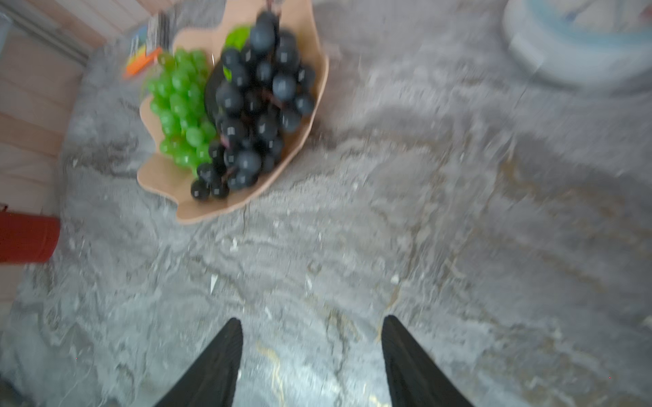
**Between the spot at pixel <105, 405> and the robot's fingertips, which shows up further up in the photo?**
The robot's fingertips

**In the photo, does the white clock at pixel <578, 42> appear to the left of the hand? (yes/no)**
No

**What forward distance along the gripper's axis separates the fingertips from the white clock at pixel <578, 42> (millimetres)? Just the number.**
121

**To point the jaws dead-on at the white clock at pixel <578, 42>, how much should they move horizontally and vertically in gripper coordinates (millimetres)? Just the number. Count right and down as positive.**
178, -108

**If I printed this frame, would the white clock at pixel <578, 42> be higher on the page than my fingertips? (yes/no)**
Yes

